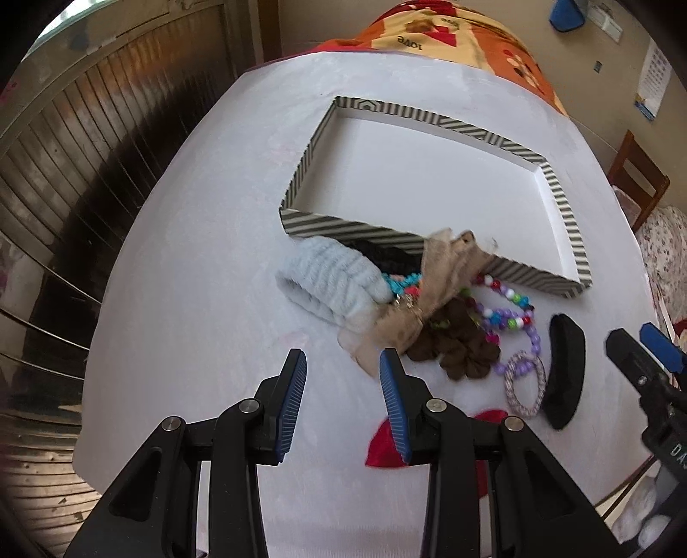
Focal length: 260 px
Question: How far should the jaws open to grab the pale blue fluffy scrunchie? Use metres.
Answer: 0.069 m

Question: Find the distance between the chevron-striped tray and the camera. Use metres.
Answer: 0.194 m

